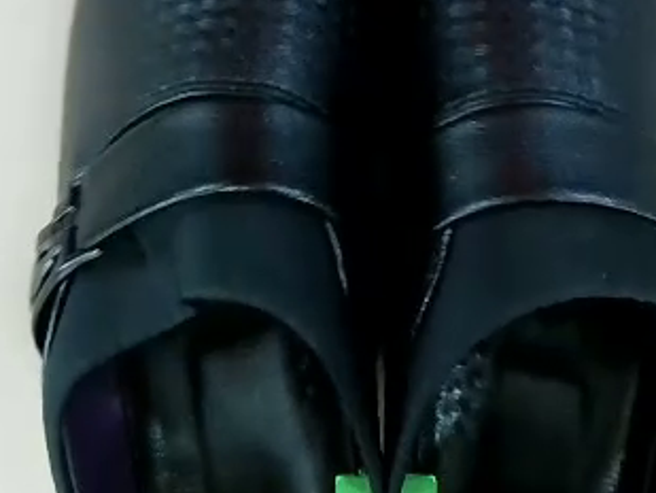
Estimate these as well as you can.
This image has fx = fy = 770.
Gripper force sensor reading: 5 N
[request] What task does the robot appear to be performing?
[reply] Handling a pair of shoes
[request] what is the distance from camera to the shoes at (366,149) minus the distance to the point at (565,387)
Reply in plain English.
[reply] Roughly 20 millimetres farther from the camera.
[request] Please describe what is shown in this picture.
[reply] The picture shows a close view from above of a pair of dark shoes side by side on a pale surface, with two green tips visible at the bottom edge.
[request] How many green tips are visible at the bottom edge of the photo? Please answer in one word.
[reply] Two
[request] What's the as-the-crow-flies distance from the shoes at (366,149) to the point at (465,160)? Reply in plain English.
[reply] That's roughly 25 millimetres.
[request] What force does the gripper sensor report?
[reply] 5 N
